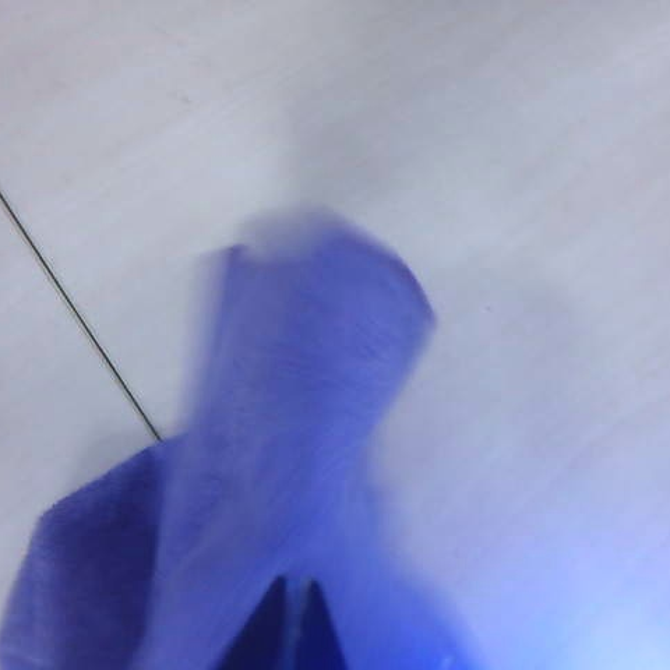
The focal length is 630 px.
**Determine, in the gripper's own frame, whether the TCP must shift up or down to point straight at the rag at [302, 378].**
down

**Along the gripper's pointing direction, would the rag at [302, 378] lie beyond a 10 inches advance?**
no

